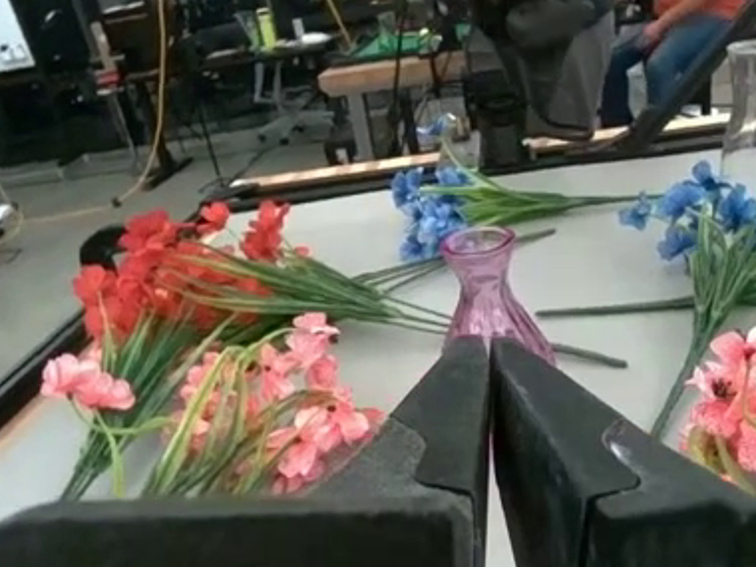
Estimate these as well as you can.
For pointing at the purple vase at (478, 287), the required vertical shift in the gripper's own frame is down.
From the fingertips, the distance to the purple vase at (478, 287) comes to 21 centimetres.
